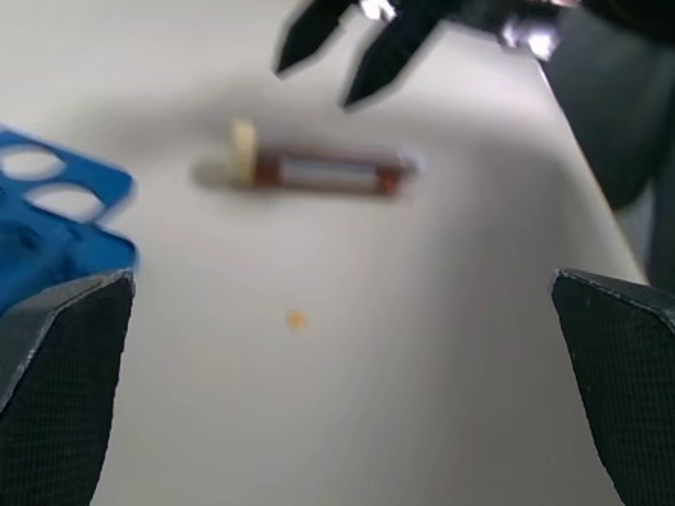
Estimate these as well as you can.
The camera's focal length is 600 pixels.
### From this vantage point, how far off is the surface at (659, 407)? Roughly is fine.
3 inches

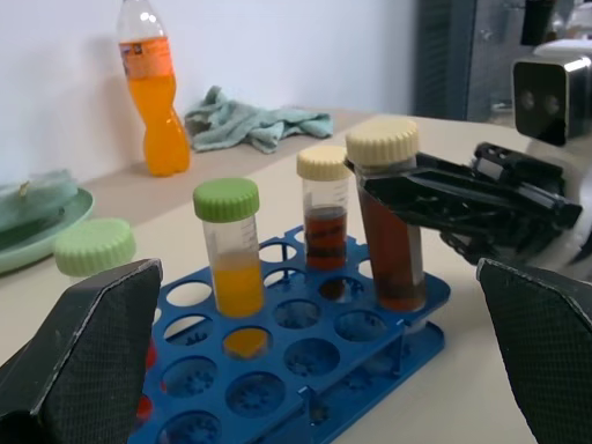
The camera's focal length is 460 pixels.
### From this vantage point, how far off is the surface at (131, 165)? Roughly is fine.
27 inches

